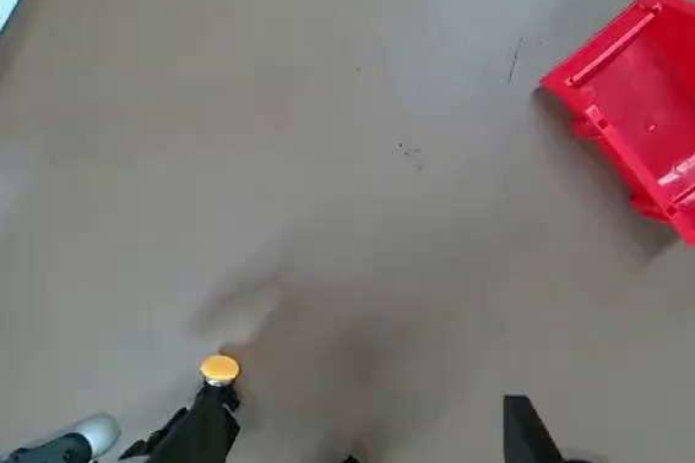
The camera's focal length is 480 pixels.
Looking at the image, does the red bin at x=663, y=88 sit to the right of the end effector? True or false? True.
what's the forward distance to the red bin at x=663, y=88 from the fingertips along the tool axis About 28.0 centimeters.
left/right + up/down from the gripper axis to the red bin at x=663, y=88 Right by 24.5 centimeters / up by 15.2 centimeters.
